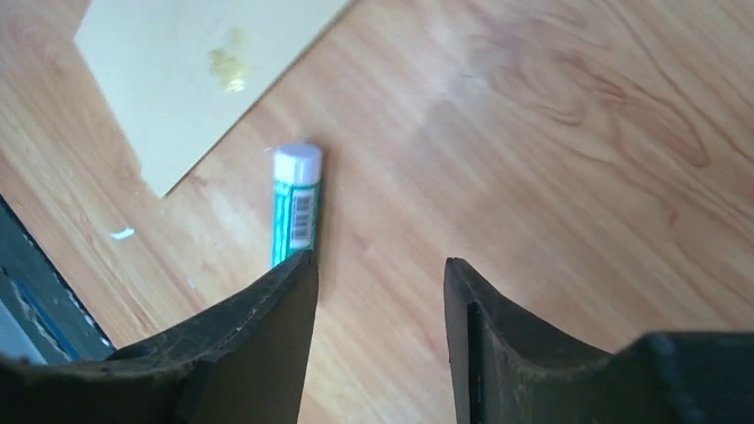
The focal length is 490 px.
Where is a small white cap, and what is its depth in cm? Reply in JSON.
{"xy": [297, 169], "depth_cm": 20.5}
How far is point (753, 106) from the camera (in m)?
0.132
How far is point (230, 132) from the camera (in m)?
0.242
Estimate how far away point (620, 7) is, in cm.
14.2
